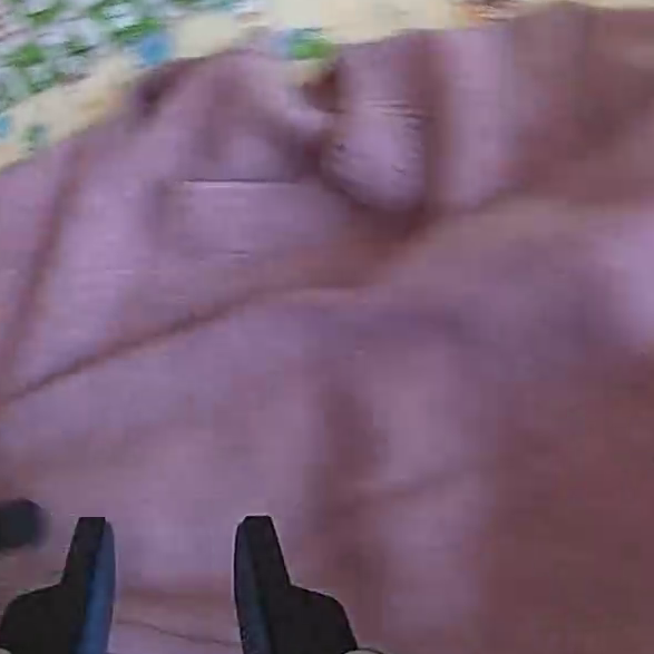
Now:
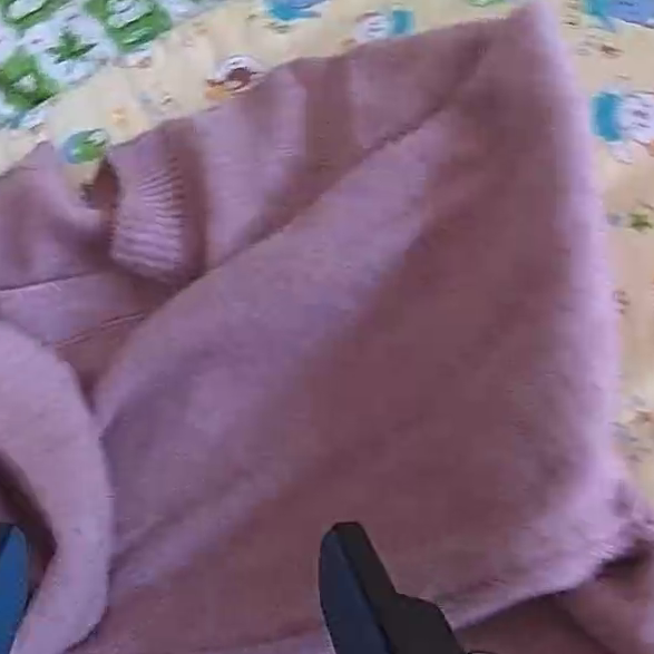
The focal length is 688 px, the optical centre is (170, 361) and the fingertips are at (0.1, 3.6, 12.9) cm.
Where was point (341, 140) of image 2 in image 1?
[610, 97]
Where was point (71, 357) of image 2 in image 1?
[251, 275]
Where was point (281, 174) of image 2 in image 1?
[535, 119]
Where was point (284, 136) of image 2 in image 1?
[545, 77]
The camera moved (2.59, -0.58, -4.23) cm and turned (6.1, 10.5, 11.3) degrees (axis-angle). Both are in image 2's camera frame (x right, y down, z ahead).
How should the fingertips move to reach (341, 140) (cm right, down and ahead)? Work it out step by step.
In image 1: (610, 97)
Lens distortion: too large to triangulate
Depth by eye ≈ 24.1 cm
Right of the camera ≈ 6.4 cm
Down from the camera ≈ -8.2 cm
From the fingertips = (right, down, depth) - fingertips = (6.4, -8.2, 24.1) - (0.1, 3.6, 12.9) = (6.3, -11.8, 11.2) cm
Between the fingers? no
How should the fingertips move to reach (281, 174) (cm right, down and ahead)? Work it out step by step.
In image 1: (535, 119)
Lens distortion: too large to triangulate
Depth by eye ≈ 25.9 cm
Right of the camera ≈ 4.3 cm
Down from the camera ≈ -7.3 cm
From the fingertips = (right, down, depth) - fingertips = (4.3, -7.3, 25.9) - (0.1, 3.6, 12.9) = (4.2, -10.9, 13.0) cm
Between the fingers? no
